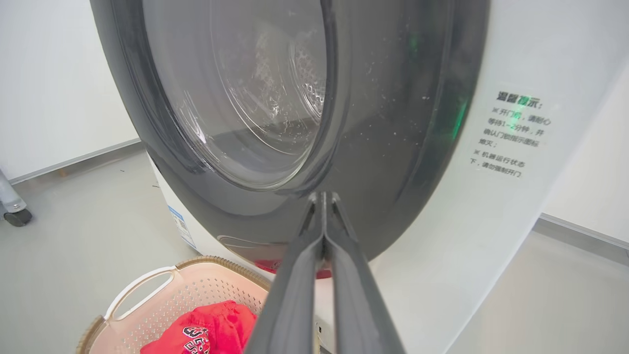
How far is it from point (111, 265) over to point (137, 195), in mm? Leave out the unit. 349
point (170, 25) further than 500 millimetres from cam no
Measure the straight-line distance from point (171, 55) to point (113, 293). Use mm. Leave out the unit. 512
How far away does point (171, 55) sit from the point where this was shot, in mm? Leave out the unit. 346
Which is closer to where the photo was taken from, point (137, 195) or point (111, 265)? point (111, 265)
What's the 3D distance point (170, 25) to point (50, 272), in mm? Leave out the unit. 667
